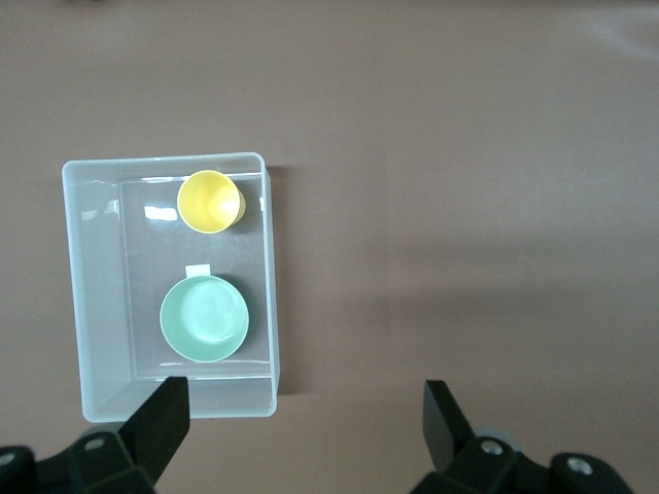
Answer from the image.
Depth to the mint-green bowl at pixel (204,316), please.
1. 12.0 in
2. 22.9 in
2
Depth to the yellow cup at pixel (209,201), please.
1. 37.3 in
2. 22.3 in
2
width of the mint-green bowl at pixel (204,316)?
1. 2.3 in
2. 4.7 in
2
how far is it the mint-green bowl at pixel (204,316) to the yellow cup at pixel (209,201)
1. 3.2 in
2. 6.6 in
2
